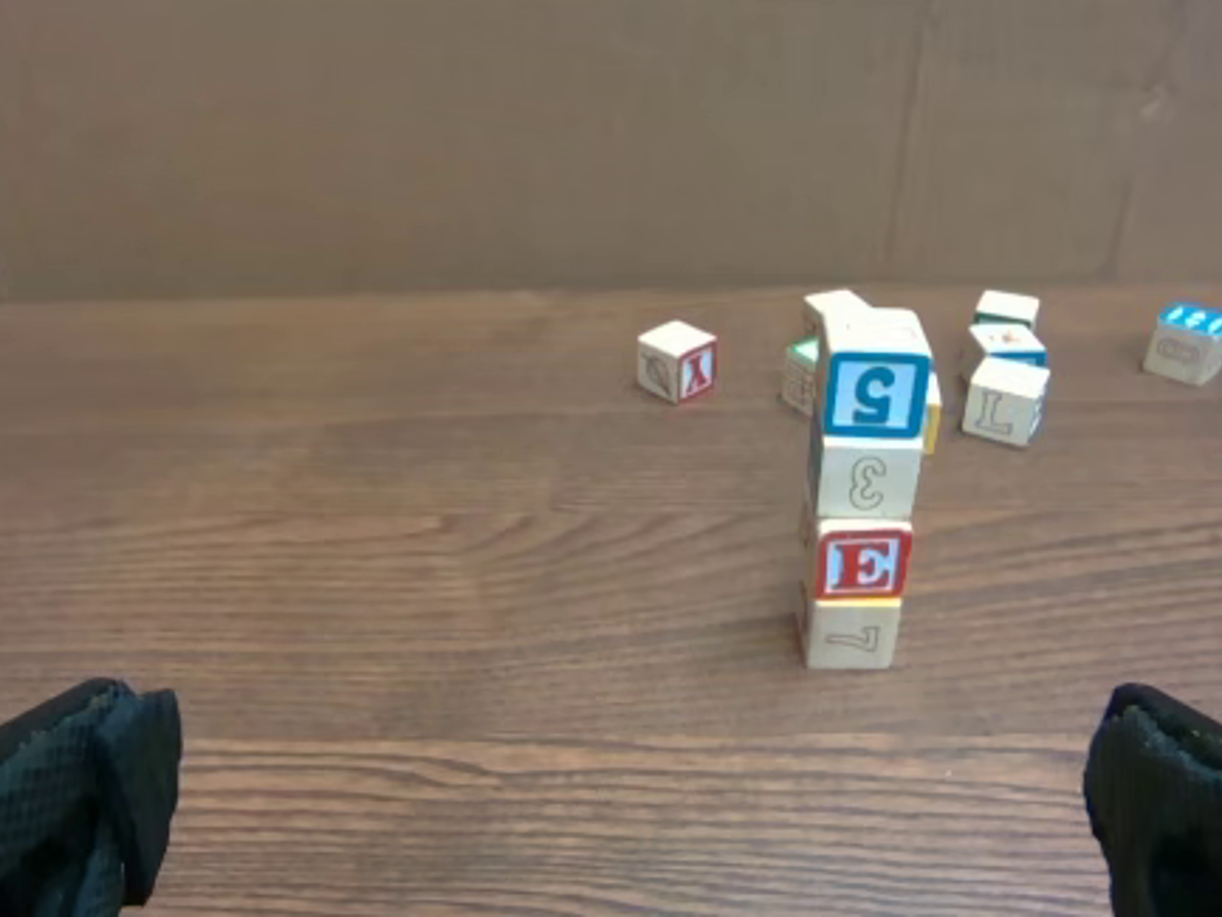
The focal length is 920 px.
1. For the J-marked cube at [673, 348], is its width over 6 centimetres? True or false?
False.
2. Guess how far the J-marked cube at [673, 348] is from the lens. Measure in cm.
47.2
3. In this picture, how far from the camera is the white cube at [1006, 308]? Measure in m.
0.498
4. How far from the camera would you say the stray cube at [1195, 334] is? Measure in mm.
470
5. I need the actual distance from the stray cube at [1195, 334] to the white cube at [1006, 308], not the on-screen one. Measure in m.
0.092
